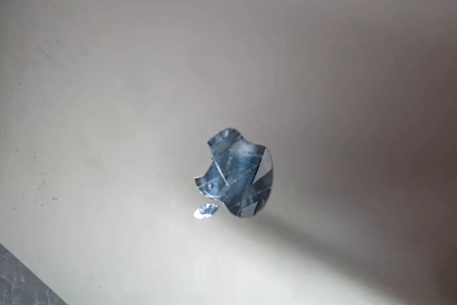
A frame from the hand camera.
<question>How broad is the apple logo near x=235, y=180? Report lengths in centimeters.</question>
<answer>The apple logo near x=235, y=180 has a width of 2.6cm.</answer>
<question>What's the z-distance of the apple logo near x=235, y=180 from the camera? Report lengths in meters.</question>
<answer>The camera is separated from the apple logo near x=235, y=180 by 0.142m.</answer>
